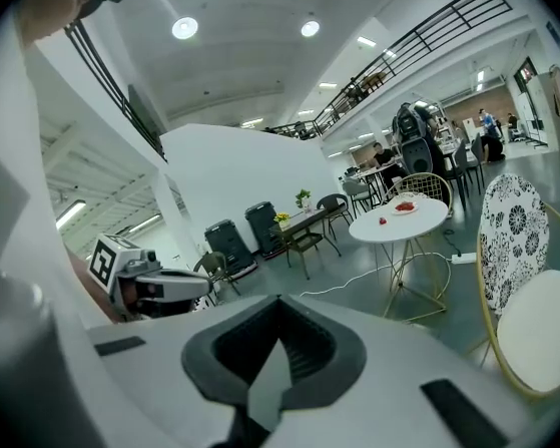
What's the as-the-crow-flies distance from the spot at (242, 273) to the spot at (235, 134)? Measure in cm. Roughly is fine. approximately 324 cm
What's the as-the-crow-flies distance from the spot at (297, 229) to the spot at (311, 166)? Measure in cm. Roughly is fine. approximately 295 cm
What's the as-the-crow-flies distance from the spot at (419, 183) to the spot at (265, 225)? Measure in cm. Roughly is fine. approximately 250 cm
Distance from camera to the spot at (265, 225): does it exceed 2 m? yes
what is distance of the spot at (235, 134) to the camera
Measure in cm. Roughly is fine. approximately 340 cm
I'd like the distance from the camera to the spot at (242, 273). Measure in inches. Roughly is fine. approximately 107 in
